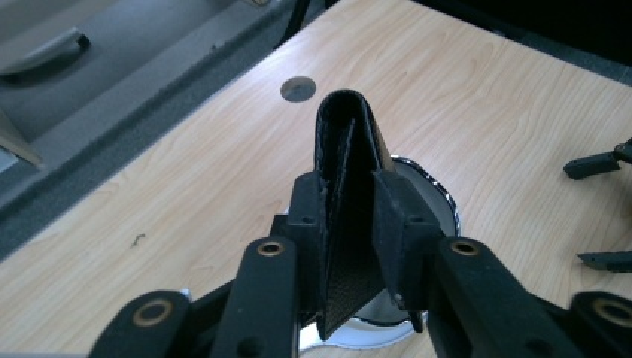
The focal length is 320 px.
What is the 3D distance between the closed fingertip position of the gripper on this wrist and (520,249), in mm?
278

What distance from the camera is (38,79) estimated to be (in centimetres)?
145.2

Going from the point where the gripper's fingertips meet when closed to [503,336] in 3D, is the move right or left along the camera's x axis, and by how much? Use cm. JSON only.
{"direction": "right", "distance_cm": 1.8}

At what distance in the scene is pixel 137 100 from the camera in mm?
1329

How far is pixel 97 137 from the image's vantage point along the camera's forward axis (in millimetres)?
1247

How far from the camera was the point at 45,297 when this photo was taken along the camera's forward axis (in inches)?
13.14

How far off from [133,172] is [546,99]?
1.698 ft

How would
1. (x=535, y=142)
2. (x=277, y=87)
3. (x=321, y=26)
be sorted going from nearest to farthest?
(x=535, y=142) < (x=277, y=87) < (x=321, y=26)

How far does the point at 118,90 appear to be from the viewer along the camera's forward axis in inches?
53.95

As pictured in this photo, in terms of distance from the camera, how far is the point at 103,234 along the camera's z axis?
0.36 metres

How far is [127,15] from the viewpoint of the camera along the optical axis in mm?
1621

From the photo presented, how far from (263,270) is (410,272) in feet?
0.12

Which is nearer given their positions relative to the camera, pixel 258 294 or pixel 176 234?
pixel 258 294

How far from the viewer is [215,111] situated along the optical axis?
438 millimetres

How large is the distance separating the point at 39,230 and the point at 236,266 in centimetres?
112.8

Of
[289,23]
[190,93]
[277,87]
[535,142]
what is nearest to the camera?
[535,142]

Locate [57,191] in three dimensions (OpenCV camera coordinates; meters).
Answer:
(-0.923, 0.044, 1.143)

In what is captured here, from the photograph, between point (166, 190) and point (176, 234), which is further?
point (166, 190)

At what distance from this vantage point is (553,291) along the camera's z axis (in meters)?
0.29

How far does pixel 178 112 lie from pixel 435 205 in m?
1.24

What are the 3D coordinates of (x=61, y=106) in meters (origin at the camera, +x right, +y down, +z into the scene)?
(-1.073, -0.307, 1.353)

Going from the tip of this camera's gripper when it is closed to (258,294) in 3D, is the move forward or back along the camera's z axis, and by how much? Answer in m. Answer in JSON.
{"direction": "back", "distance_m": 0.056}

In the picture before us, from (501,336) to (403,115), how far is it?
1.245ft

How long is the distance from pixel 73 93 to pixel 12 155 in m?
0.36

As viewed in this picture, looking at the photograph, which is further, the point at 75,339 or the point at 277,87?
the point at 277,87

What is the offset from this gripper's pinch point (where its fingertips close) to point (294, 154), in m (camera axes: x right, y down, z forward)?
(-0.036, -0.037, 0.276)

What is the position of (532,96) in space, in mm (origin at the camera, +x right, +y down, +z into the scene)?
(268, -103, 397)
